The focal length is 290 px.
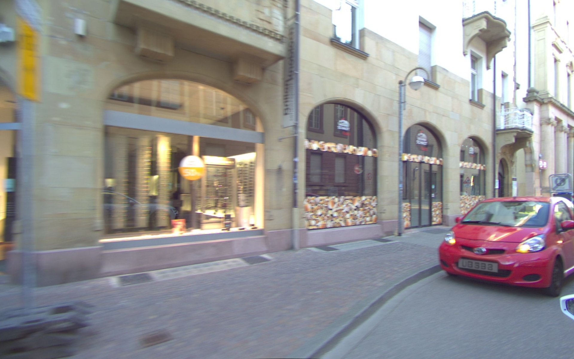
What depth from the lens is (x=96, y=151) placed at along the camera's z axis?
15.1ft

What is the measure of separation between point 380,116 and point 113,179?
7235 millimetres

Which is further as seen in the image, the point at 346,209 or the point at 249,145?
the point at 346,209

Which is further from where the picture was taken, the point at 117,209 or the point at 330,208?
the point at 330,208

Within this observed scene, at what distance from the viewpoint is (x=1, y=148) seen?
316 inches

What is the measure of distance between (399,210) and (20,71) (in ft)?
30.6

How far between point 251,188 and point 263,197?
36.2 inches

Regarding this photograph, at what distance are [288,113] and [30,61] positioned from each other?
15.2 feet

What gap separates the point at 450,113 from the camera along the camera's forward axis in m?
11.8

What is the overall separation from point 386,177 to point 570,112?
80.6ft

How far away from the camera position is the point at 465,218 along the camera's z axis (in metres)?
5.47

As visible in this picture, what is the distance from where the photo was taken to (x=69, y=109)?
438cm

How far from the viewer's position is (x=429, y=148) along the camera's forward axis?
39.2 ft

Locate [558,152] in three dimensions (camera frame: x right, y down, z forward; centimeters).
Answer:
(2012, -211, 2197)

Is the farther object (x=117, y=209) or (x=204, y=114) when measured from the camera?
(x=204, y=114)

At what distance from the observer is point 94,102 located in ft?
15.1

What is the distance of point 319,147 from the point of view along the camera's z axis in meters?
7.78

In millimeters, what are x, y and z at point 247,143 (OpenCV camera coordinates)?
(-1083, -954, 7640)

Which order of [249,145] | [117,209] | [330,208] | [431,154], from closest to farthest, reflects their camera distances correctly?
[117,209] → [249,145] → [330,208] → [431,154]

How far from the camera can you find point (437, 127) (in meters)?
11.1

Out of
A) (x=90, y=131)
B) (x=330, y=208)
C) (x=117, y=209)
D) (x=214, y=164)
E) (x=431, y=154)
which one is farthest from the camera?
(x=431, y=154)

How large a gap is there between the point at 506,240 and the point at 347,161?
21.2m

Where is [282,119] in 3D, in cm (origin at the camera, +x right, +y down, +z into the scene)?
(-15, -135, 668)
